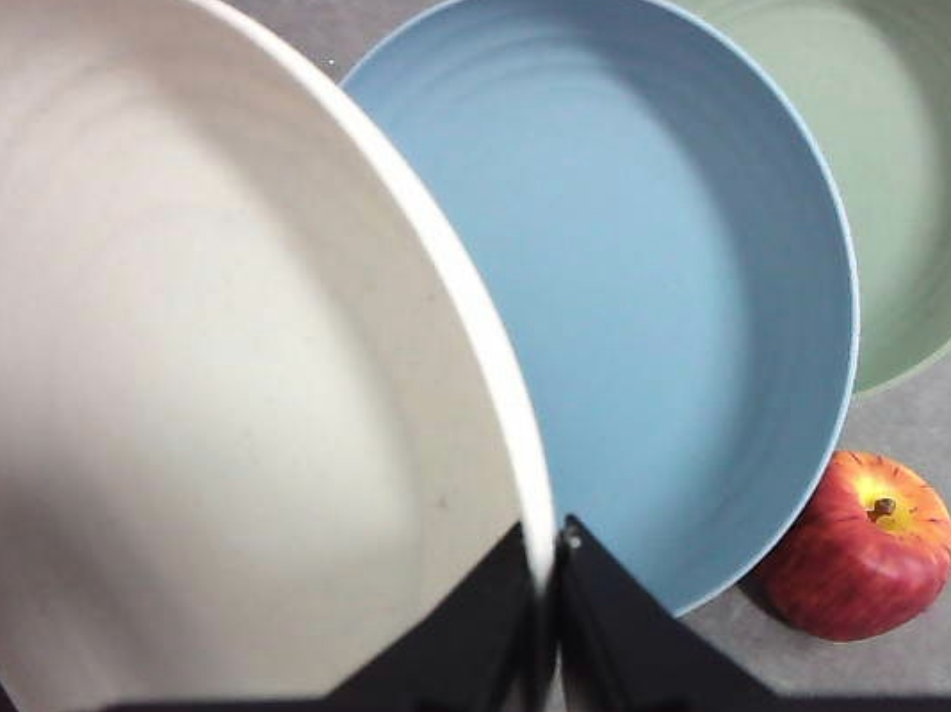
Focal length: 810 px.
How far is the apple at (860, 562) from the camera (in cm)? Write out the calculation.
Real span: about 7.7 cm
Opposite edges: (811, 634), (919, 477)
Span in the image = sqrt((919 - 811)^2 + (634 - 477)^2) = 191 px
Distance from the camera = focal length * real span / span in the image = 810 * 7.7 / 191 = 32.7 cm
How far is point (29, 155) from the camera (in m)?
0.17
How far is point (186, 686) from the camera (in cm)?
18.5
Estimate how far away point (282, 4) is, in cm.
48.5
